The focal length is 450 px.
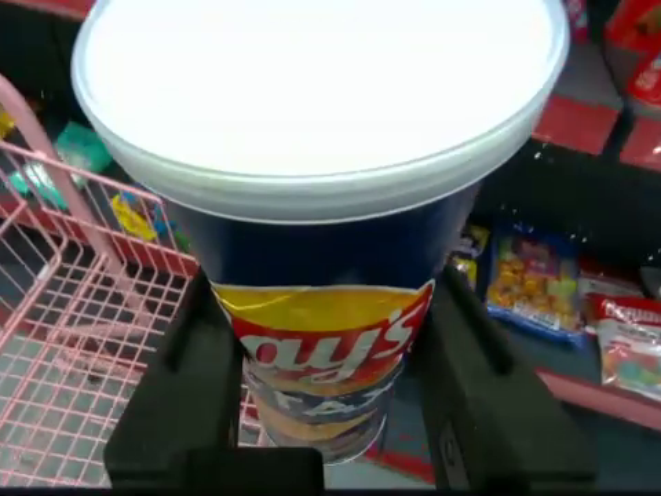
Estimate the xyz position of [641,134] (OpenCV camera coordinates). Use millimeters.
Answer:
(283, -104, 438)

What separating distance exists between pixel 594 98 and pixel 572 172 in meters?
0.430

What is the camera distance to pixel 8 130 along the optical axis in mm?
851

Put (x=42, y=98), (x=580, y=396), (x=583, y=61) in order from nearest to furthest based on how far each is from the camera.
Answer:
(x=583, y=61), (x=580, y=396), (x=42, y=98)

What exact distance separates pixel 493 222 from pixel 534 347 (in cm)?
25.4

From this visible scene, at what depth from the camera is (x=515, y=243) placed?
0.863m

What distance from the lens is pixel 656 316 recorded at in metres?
0.793

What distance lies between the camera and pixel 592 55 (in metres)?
0.530

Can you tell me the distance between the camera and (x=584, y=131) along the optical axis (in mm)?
440

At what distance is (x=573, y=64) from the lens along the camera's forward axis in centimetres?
49.7

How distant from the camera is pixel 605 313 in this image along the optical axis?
792 mm

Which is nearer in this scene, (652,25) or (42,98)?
(652,25)

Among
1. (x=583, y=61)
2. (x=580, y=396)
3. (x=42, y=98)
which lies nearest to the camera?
(x=583, y=61)

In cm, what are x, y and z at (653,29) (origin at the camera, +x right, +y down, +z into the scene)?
(35.4, -24.1, 53.3)

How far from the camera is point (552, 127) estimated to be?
442 mm

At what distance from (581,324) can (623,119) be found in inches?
17.10

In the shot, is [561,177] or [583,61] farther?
[561,177]

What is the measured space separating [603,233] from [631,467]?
0.583 meters

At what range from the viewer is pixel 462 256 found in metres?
0.830

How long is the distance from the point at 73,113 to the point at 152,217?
1.263 ft

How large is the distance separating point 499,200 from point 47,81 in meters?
0.956

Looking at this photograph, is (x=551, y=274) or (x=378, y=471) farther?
(x=378, y=471)

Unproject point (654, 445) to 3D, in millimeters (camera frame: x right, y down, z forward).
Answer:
(745, 457, 1095)
